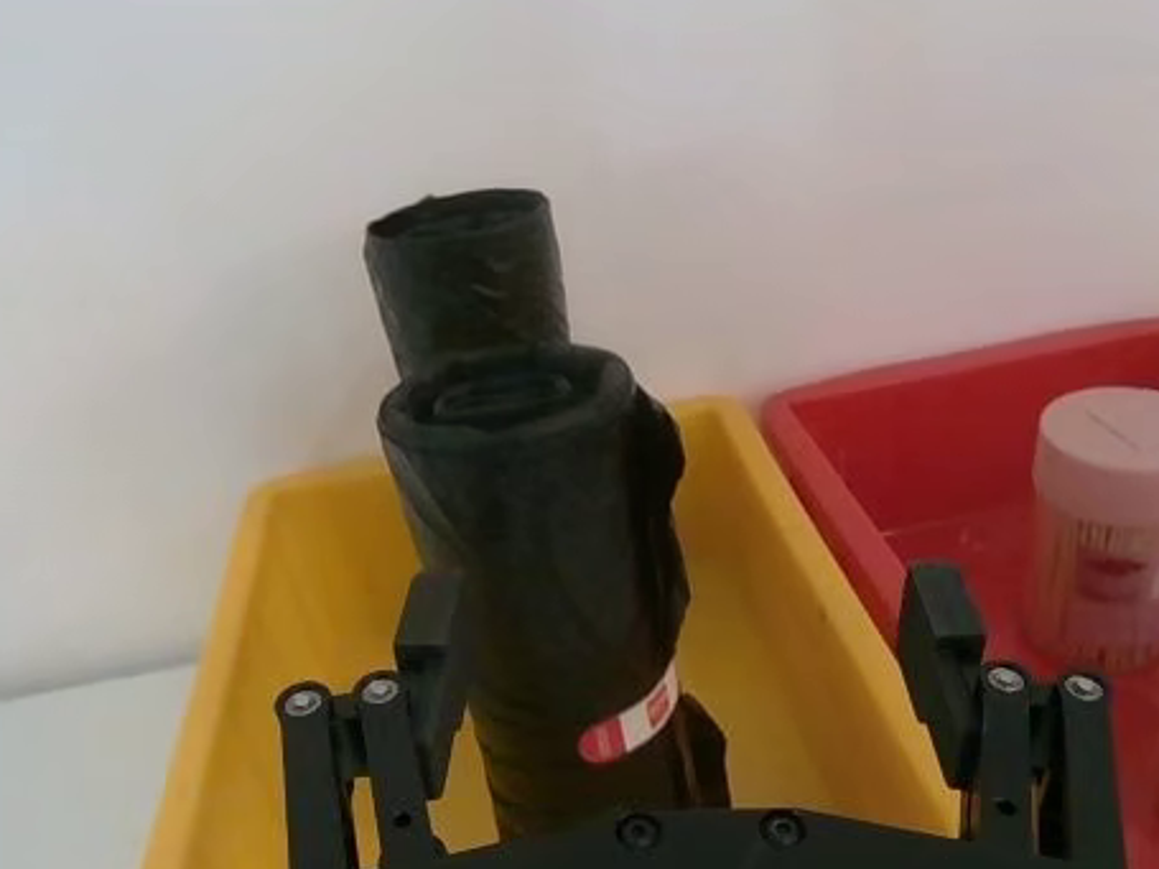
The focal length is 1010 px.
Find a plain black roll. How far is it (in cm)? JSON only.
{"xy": [464, 268], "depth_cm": 26.1}
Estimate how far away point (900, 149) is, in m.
0.344
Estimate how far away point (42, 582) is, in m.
0.400
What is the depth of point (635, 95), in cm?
31.8
